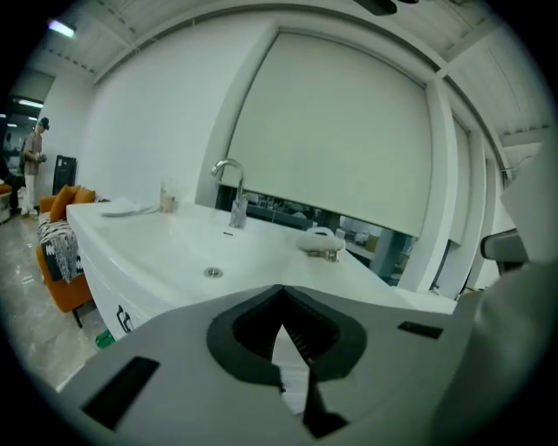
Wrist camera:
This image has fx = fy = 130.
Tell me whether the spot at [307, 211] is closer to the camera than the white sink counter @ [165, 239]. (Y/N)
N
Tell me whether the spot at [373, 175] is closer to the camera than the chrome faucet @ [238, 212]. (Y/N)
N
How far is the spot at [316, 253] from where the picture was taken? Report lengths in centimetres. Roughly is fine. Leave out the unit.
46
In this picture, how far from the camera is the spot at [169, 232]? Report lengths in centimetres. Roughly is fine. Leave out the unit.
36
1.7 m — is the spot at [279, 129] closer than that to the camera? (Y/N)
Y
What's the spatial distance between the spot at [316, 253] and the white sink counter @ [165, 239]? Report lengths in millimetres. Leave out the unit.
498
